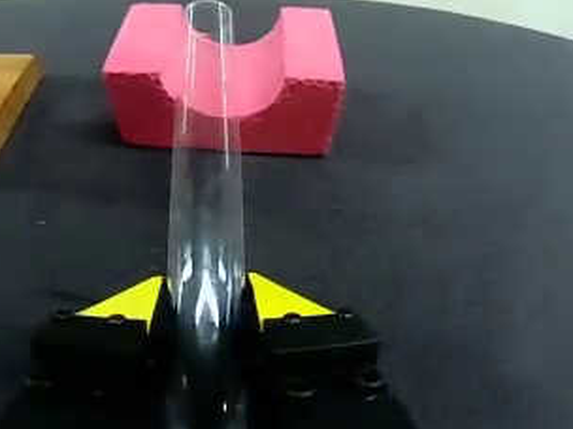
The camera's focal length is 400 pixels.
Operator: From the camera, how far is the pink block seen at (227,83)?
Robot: 13.1 cm
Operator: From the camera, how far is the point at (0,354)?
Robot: 10.0 cm
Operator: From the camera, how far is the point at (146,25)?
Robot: 12.5 cm
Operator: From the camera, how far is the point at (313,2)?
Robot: 20.5 cm
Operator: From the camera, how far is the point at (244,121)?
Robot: 13.4 cm
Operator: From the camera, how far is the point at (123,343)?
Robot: 7.7 cm
